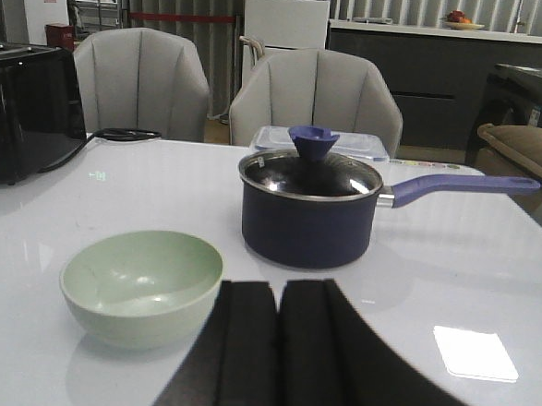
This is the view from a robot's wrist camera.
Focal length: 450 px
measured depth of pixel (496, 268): 543 mm
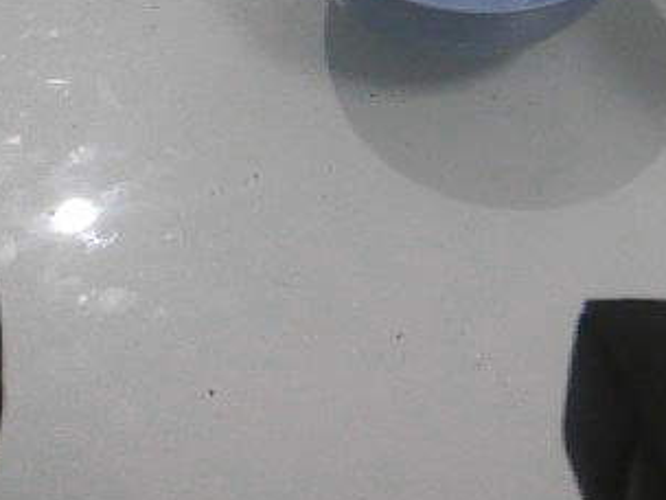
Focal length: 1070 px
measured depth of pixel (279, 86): 399 mm
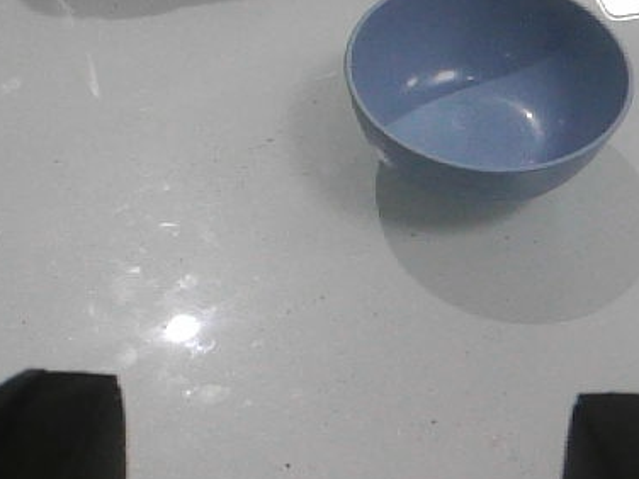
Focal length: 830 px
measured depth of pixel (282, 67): 474 mm
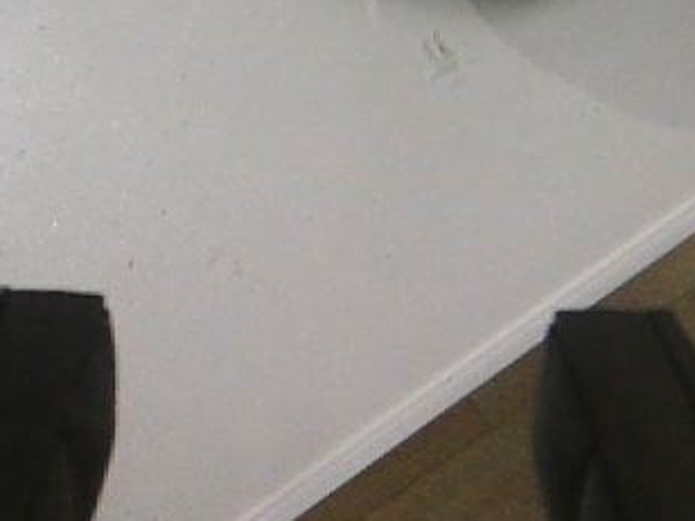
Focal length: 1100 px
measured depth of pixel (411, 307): 363 mm
